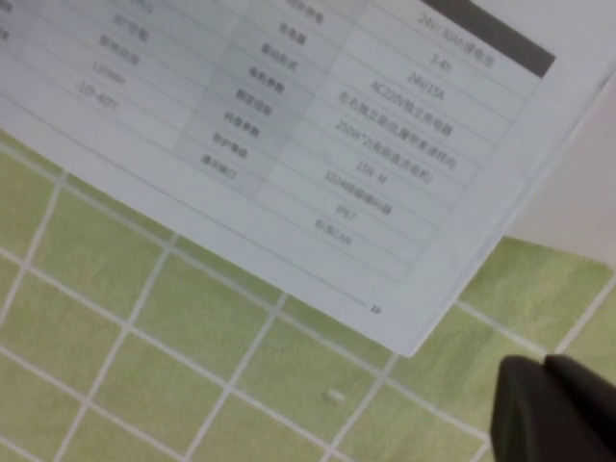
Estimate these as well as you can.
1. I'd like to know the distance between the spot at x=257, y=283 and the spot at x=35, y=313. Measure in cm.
~10 cm
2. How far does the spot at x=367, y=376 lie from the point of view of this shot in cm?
~23 cm
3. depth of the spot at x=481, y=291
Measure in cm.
~22 cm
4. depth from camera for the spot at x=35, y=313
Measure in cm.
~25 cm
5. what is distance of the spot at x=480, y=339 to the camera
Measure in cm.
~22 cm
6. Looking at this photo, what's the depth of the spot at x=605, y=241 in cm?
~21 cm
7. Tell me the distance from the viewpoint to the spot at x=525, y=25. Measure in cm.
~19 cm
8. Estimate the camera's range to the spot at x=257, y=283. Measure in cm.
~23 cm
